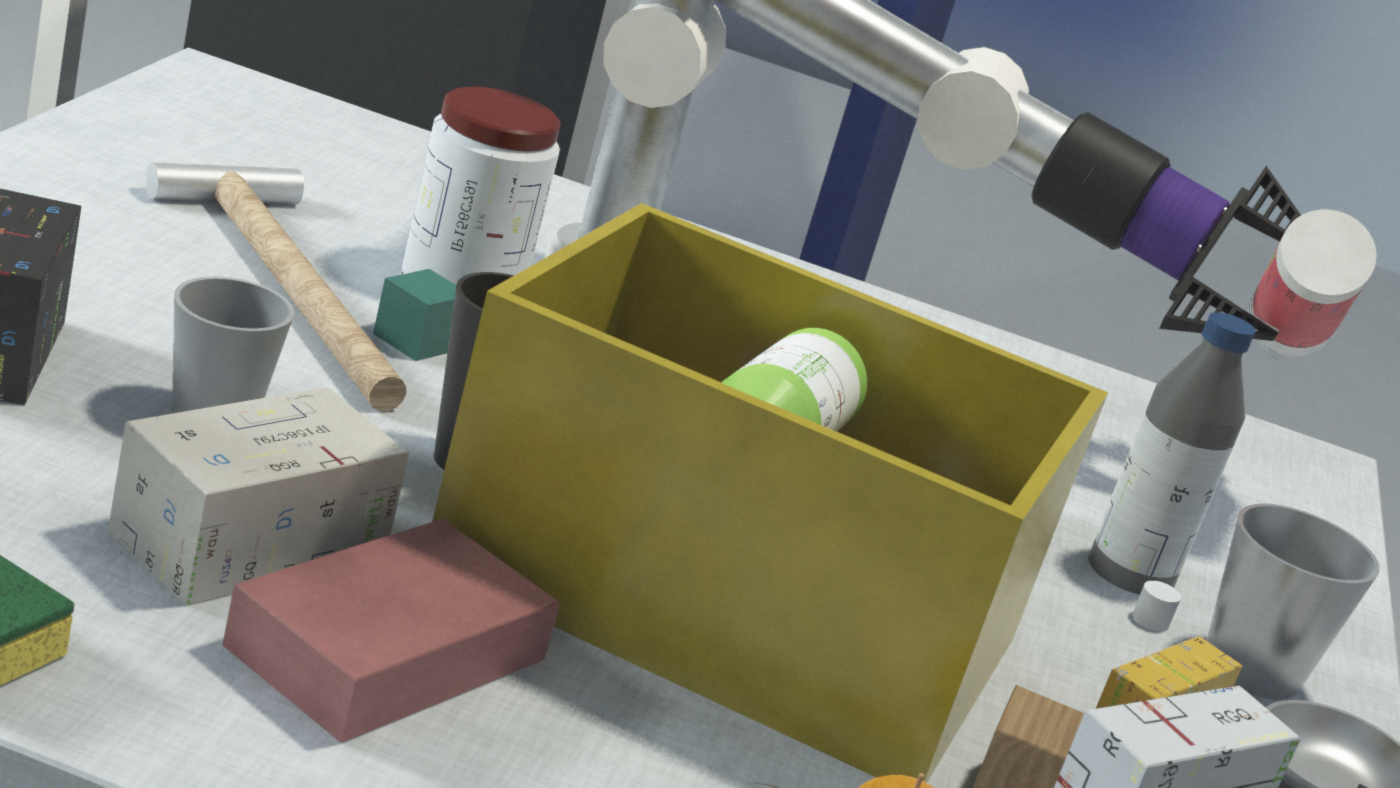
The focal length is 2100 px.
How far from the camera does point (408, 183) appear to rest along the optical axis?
166.2 cm

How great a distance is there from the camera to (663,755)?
3.491 feet

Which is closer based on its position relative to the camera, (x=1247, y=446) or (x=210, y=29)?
(x=1247, y=446)

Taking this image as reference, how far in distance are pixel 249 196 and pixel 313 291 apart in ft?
0.476

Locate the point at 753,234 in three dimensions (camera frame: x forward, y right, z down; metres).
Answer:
(4.503, 0.114, -0.341)

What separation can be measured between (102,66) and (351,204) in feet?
9.851

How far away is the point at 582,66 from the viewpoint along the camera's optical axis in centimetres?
258.5

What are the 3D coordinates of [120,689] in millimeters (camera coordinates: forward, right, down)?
(997, -274, 140)

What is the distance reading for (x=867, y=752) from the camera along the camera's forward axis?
1093mm

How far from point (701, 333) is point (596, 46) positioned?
5.319ft

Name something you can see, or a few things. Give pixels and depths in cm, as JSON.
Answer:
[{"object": "box", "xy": [252, 489], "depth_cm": 106.4}]

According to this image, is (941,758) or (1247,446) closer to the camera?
(941,758)

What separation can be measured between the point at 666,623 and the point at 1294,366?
3.784 m

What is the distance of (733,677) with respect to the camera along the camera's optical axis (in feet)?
3.642

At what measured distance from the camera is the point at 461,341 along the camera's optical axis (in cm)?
122.6

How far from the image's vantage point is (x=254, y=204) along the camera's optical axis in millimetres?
1482

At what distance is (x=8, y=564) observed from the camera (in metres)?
1.009

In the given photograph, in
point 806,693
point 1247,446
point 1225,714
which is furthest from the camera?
point 1247,446
